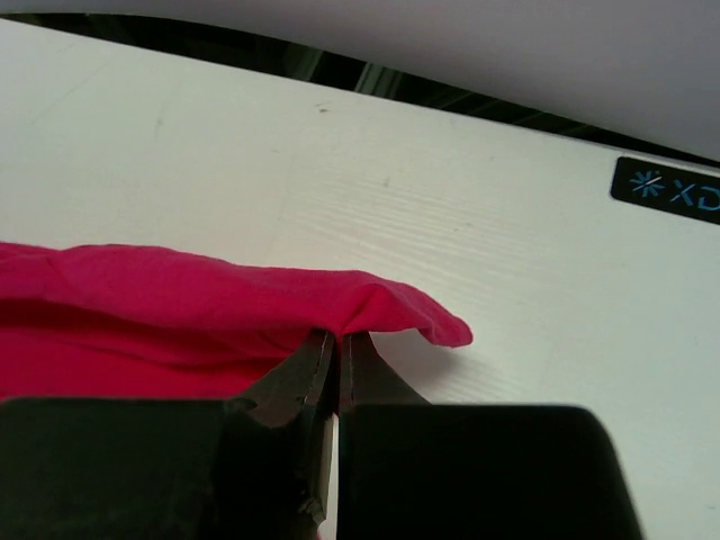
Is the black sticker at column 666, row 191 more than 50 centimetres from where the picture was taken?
no
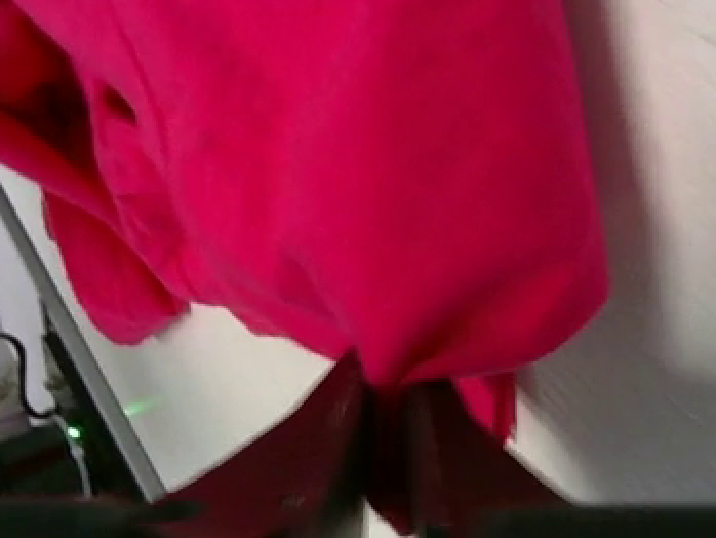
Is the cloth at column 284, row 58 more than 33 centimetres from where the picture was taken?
no
